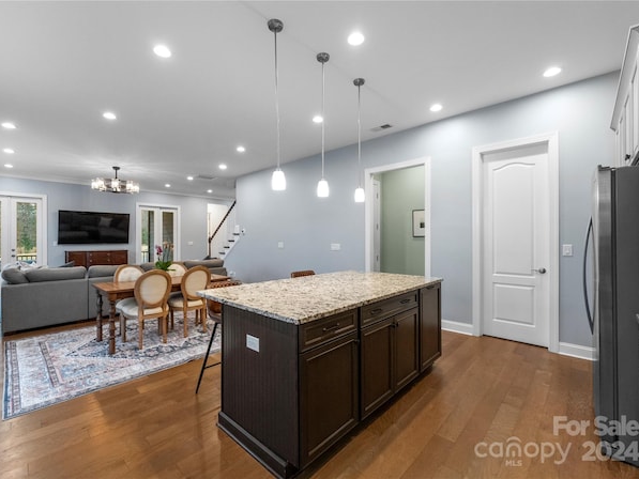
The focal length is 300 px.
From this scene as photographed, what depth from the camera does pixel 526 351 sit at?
11.1 ft

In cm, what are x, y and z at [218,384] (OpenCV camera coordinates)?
(-90, 130, 274)

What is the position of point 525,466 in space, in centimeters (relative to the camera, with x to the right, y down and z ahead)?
(118, 130, 174)

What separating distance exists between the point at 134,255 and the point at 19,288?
17.9ft

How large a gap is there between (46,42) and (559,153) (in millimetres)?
4911

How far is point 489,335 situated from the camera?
12.7ft

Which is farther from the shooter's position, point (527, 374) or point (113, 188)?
point (113, 188)

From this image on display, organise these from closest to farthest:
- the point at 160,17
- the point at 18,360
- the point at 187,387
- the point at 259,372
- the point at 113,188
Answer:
1. the point at 259,372
2. the point at 160,17
3. the point at 187,387
4. the point at 18,360
5. the point at 113,188

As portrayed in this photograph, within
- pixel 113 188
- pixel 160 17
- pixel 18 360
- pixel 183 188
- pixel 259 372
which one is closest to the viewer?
pixel 259 372

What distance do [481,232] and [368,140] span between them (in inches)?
90.4

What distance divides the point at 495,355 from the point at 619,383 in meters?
1.63

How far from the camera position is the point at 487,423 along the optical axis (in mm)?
2119

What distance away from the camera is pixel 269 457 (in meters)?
1.74

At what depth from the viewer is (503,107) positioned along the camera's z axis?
3663mm

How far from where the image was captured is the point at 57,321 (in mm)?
4414

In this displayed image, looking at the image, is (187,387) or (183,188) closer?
(187,387)

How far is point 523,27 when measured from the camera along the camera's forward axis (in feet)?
7.77

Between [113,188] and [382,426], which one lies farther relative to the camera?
[113,188]

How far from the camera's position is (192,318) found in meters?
4.98

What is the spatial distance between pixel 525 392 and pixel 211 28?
3.86 metres

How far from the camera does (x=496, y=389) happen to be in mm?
2568

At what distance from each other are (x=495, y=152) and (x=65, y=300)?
6238 mm

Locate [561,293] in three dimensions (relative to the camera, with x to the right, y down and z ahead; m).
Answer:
(2.61, 0.58, 3.28)
